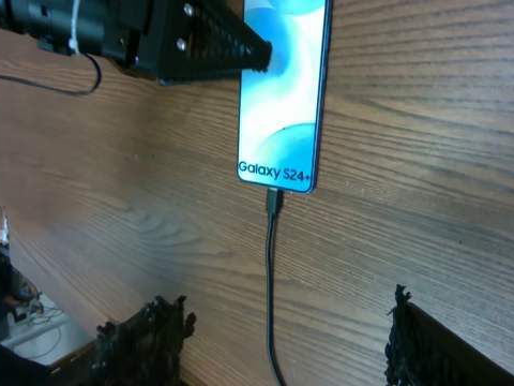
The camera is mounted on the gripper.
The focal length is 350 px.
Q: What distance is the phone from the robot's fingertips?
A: Roughly 22.0 centimetres.
